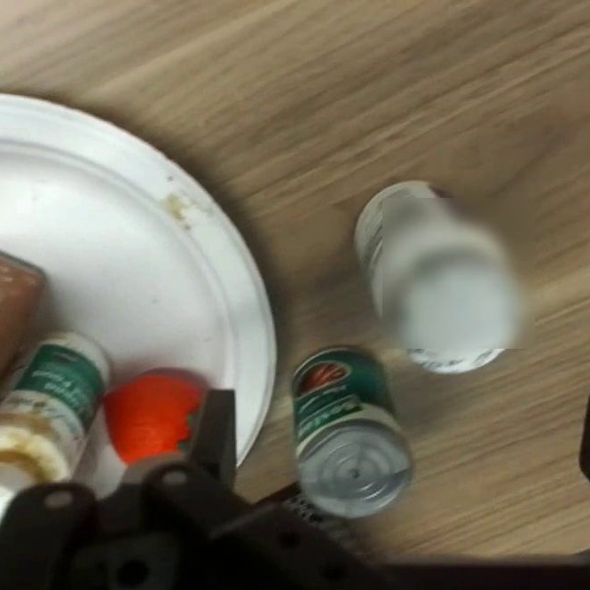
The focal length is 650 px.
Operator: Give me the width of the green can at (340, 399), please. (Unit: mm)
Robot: 43 millimetres.
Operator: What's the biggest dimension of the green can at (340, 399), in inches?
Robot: 3.0 inches.
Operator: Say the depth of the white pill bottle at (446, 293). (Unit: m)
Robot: 0.200 metres.
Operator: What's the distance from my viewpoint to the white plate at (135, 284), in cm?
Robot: 28.3 centimetres.
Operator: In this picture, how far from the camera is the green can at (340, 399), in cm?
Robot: 26.5 centimetres.
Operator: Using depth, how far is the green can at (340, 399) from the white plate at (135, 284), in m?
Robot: 0.102 metres.
